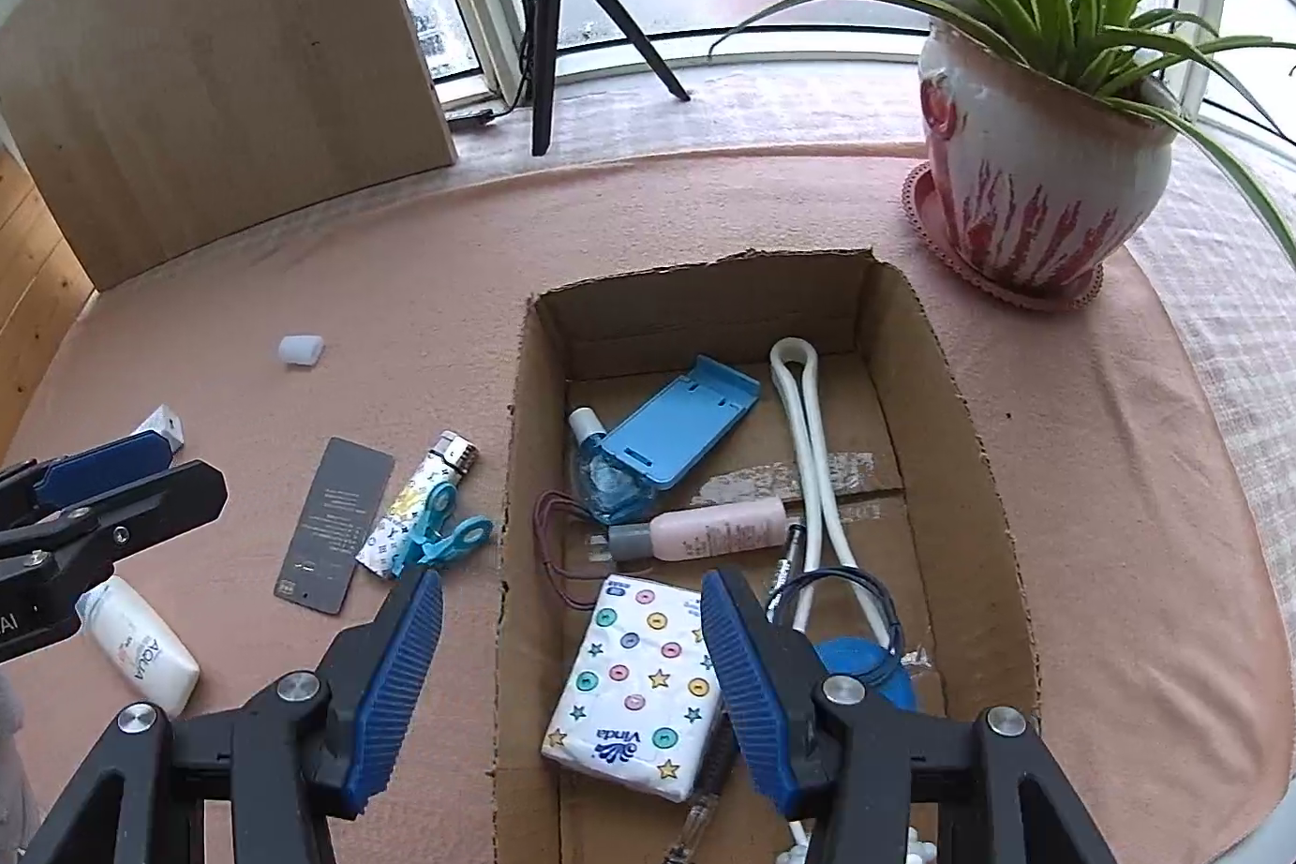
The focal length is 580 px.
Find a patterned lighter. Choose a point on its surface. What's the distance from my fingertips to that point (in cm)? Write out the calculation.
Where the fingertips would meet: at (573, 585), depth ≈ 12.9 cm
Patterned lighter: at (454, 454), depth ≈ 28.5 cm
Ahead = object depth - fingertip depth = 28.5 - 12.9 = 15.6 cm
Right of the fingertips ≈ -5.8 cm
Down from the fingertips ≈ -2.2 cm
Distance = √(ahead² + right² + down²) = √(15.6² + (-5.8)² + (-2.2)²) = 16.8 cm
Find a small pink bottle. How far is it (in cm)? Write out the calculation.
Position in the image: (719, 530)
Edge pixels: (608, 547), (787, 520)
Span in the image = √((787 - 608)² + (547 - 520)²) = 181 px
Actual span ≈ 7.3 cm
Distance from the camera = focal length · actual span / span in the image = 580 · 7.3 / 181 = 23.4 cm
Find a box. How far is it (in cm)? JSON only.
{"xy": [578, 848], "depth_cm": 17.9}
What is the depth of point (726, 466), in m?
0.25
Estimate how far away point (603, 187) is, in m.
0.39
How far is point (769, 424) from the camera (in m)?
0.26
